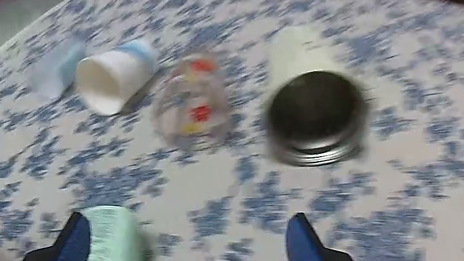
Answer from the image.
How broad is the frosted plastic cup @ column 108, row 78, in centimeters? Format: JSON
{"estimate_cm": 5.8}
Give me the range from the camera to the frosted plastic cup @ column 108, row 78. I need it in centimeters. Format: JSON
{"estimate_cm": 34.9}
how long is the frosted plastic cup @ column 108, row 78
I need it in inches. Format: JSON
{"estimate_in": 3.8}
